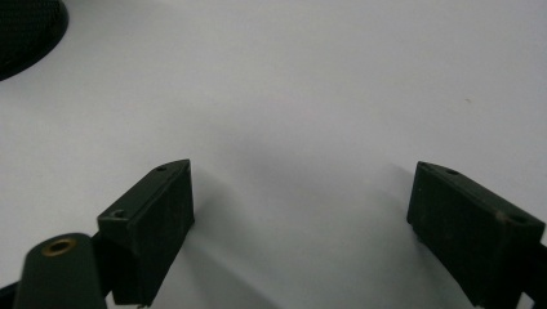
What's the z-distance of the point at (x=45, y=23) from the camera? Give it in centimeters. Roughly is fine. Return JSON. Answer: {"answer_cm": 14}
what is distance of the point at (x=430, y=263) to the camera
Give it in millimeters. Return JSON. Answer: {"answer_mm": 93}
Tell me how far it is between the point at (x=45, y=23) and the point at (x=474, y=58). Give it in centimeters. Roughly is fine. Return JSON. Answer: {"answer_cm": 22}
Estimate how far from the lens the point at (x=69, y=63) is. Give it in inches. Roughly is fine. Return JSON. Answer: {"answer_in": 6}
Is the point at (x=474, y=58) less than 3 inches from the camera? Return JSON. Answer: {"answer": false}
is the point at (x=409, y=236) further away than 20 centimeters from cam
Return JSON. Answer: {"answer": false}
